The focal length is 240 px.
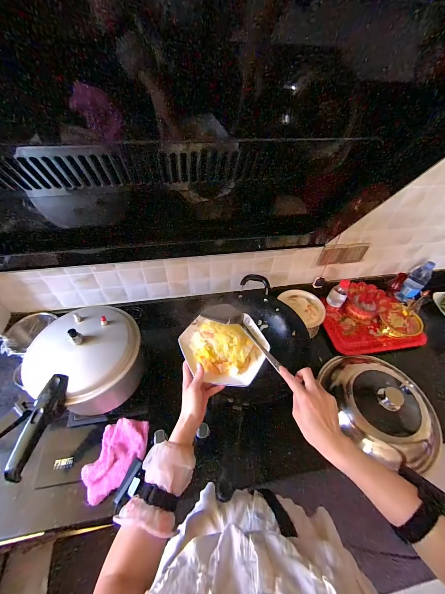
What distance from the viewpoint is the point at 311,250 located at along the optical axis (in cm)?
83.8

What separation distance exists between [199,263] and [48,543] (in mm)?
1387

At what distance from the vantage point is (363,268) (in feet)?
3.138

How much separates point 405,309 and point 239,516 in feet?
2.870

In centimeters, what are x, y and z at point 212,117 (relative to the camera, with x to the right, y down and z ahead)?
(-2.3, -41.2, 55.1)

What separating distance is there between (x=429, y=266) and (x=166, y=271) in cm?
100.0

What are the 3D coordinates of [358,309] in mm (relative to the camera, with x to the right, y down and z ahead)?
(537, 49, 947)

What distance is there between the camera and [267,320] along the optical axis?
2.662ft

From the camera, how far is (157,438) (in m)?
0.657

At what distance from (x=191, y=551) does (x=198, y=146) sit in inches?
29.82

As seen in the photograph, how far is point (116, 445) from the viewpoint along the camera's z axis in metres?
0.645

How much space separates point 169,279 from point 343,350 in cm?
73.6

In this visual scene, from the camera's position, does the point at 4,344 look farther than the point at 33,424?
Yes

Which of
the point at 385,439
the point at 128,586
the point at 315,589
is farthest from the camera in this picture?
the point at 385,439

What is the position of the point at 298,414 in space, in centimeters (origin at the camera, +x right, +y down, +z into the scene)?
(14.0, 21.7, 44.5)

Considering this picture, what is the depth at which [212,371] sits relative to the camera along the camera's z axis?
1.834ft

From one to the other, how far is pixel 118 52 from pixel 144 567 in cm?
89.7

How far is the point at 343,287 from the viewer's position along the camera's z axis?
0.904 m

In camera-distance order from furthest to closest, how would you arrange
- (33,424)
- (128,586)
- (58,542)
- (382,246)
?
(58,542) → (382,246) → (33,424) → (128,586)

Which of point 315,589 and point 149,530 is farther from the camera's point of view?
point 149,530

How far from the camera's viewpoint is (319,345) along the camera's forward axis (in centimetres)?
85.7

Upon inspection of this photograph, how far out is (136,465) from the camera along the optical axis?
45.5cm

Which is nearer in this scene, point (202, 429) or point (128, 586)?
point (128, 586)
